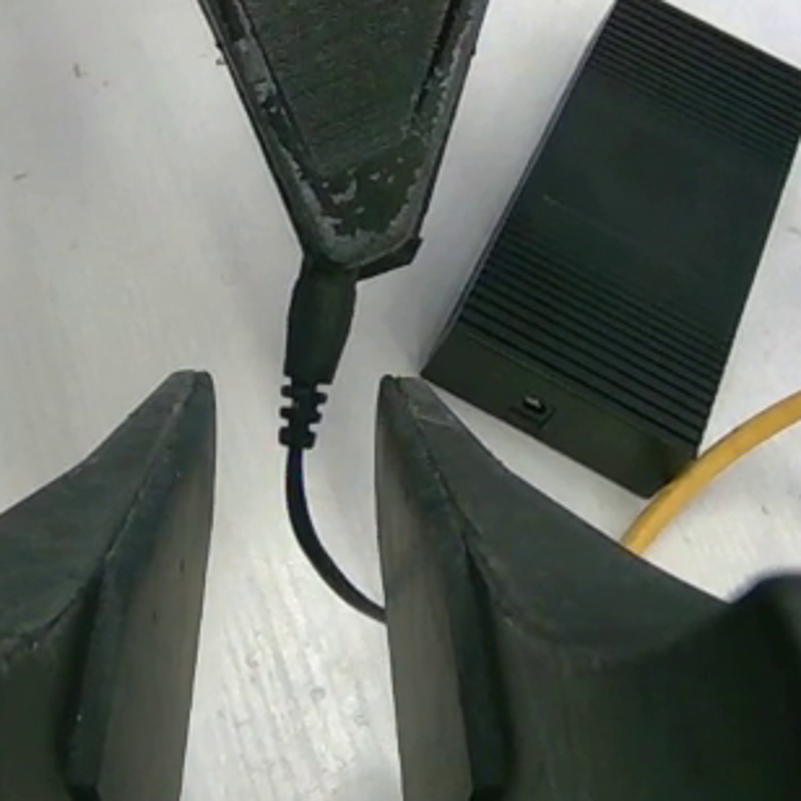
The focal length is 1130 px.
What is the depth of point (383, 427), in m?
0.131
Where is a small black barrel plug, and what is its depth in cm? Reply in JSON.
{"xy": [321, 326], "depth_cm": 15.2}
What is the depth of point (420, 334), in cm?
29.9
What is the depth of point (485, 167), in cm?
33.0
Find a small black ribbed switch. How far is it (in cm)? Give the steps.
Location: (630, 266)
Edges: (524, 182), (746, 296)
Span in the image = √((746 - 524)² + (296 - 182)²) = 250 px
True span ≈ 6.4 cm
Depth = focal length × true span / span in the image = 1130 × 6.4 / 250 = 28.9 cm
